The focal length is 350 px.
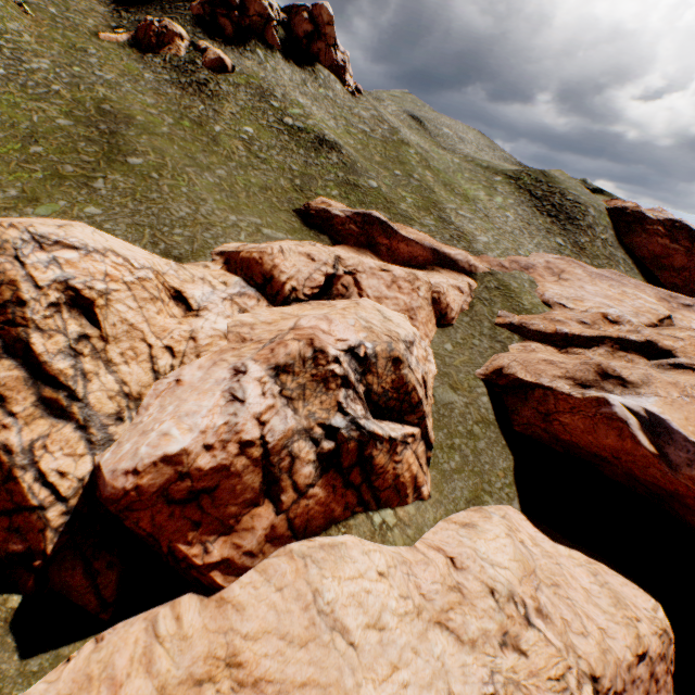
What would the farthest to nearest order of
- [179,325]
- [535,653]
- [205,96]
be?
[205,96], [179,325], [535,653]

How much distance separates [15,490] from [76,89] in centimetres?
3724

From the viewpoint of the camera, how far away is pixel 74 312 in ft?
46.1

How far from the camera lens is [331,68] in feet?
180

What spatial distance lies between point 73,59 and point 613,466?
58.0m

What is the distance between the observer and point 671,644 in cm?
1588

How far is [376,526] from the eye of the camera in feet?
51.2

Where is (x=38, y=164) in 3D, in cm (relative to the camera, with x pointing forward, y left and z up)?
(2447, 2175, 1288)

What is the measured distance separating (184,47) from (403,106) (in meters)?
51.7

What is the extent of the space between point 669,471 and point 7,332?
30832 mm

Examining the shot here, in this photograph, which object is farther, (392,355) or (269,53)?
(269,53)

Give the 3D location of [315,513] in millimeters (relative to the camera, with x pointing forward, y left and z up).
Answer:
(14094, 1299, -6717)

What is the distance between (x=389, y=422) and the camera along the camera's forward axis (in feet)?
56.6

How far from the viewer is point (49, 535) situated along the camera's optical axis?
11.7 meters

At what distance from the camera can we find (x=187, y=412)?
1345 cm

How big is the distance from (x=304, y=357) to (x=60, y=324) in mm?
9525

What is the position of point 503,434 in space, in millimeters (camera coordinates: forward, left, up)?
(22844, -10244, -5747)

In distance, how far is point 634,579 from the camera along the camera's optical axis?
59.3ft

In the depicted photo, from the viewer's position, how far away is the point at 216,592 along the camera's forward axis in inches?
488

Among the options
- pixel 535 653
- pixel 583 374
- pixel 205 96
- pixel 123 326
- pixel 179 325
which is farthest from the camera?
pixel 205 96

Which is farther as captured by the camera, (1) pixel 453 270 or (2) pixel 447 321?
(1) pixel 453 270

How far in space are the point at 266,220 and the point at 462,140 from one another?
63025mm

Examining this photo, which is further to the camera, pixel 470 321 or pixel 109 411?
pixel 470 321
